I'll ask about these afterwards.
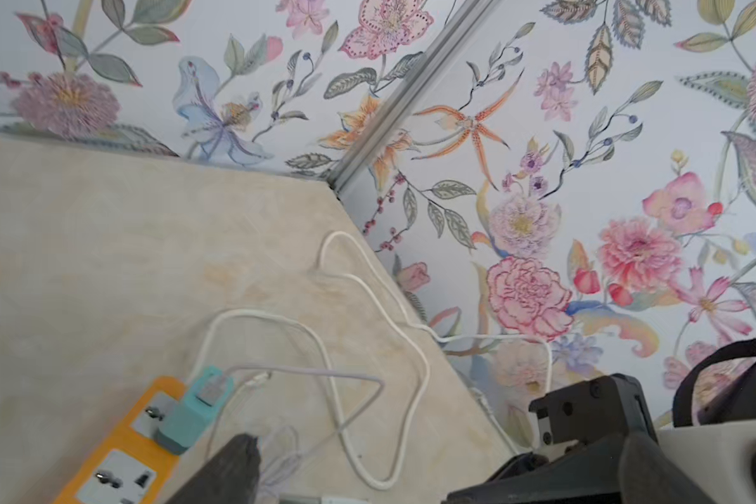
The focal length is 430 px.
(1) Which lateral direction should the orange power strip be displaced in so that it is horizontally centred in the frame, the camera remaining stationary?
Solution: right
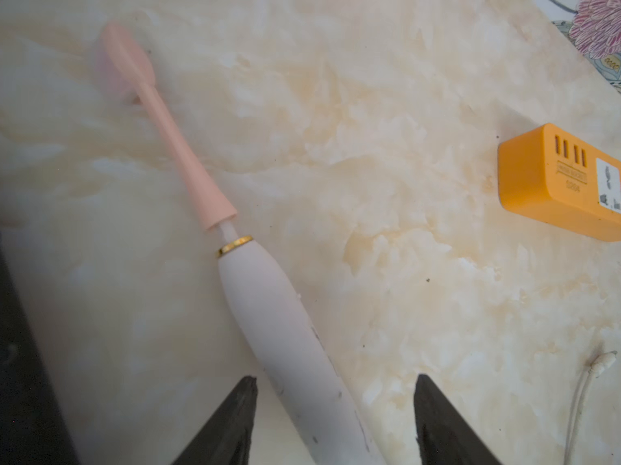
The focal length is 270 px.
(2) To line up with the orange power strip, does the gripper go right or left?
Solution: right
